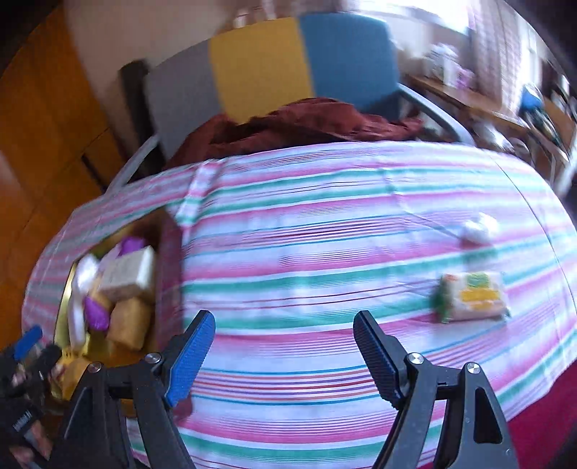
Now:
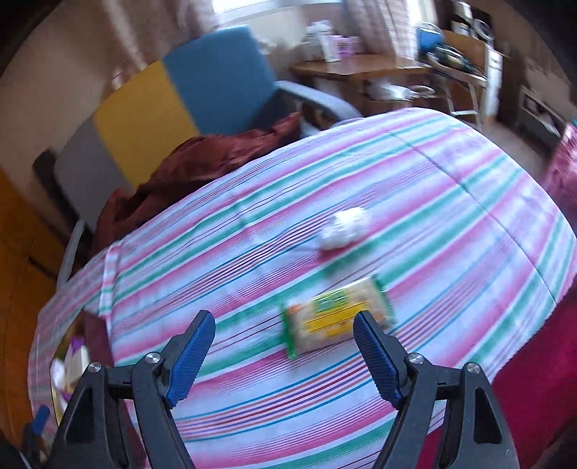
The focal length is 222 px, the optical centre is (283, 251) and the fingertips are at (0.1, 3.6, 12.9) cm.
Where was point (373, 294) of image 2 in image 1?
[501, 286]
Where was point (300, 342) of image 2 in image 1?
[452, 309]
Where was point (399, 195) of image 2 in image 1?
[511, 223]
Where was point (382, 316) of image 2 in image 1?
[504, 307]
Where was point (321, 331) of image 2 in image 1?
[469, 303]
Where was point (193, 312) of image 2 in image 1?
[330, 252]
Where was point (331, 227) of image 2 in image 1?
[475, 223]
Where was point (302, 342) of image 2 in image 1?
[454, 309]
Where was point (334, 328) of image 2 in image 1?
[478, 303]
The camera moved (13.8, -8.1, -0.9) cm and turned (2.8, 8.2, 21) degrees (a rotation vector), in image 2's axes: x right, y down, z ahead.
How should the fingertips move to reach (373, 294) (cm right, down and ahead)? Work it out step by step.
Same point in image 1: (501, 286)
Lens distortion: too large to triangulate
Estimated depth ≈ 20.2 cm
Right of the camera ≈ 8.8 cm
Down from the camera ≈ 4.1 cm
From the fingertips = (right, down, depth) − fingertips = (8.8, 4.1, 20.2) − (0.1, 3.6, 12.9) = (8.7, 0.5, 7.3) cm
Is that point where the fingertips would close? no
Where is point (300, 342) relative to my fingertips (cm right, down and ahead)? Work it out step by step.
Same point in image 1: (452, 309)
Lens distortion: too large to triangulate
Estimated depth ≈ 20.0 cm
Right of the camera ≈ 1.6 cm
Down from the camera ≈ 8.7 cm
From the fingertips = (right, down, depth) − fingertips = (1.6, 8.7, 20.0) − (0.1, 3.6, 12.9) = (1.5, 5.1, 7.1) cm
Is that point where the fingertips would close? no
